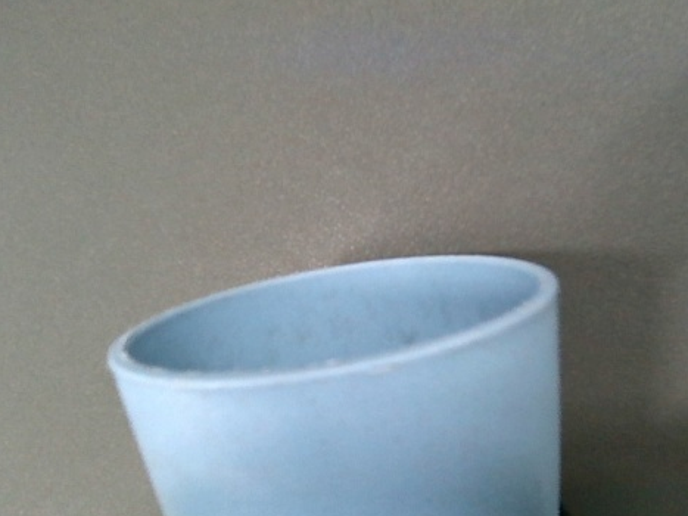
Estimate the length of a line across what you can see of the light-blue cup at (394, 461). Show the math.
True span ≈ 7.6 cm
Edges: (145, 461), (559, 461)
Span in pixels = 559 - 145 = 414 px
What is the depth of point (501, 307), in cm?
12.9
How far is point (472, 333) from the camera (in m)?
0.08
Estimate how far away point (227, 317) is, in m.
0.13
